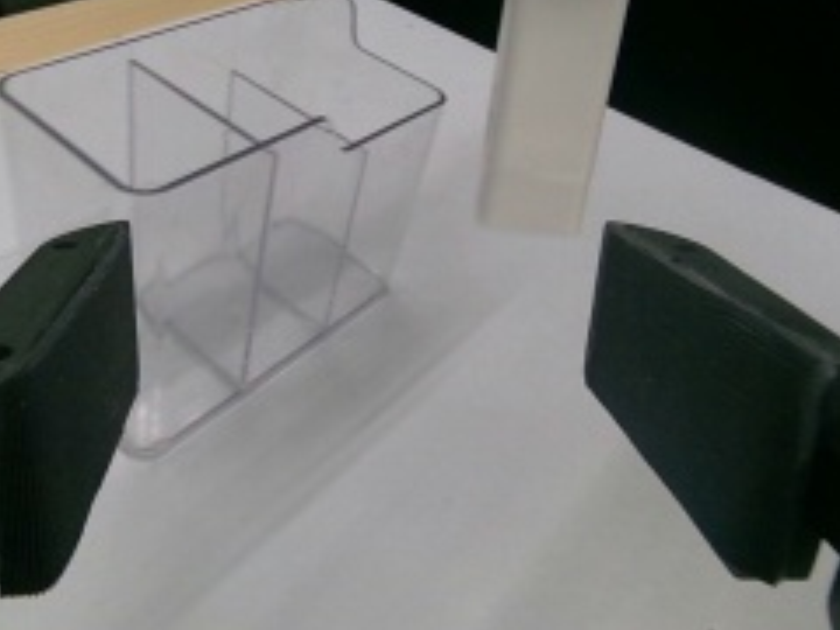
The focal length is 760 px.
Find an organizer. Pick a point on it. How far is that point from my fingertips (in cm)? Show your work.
Where the fingertips would meet: pixel (380, 320), depth ≈ 11.4 cm
Organizer: pixel (229, 131), depth ≈ 19.9 cm
Ahead = object depth − fingertip depth = 19.9 − 11.4 = 8.5 cm
Right of the fingertips ≈ -3.2 cm
Down from the fingertips ≈ -4.4 cm
Total distance = √(ahead² + right² + down²) = √(8.5² + (-3.2)² + (-4.4)²) = 10.1 cm
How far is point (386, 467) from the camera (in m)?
0.242
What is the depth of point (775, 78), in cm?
70.9
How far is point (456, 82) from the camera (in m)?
0.451
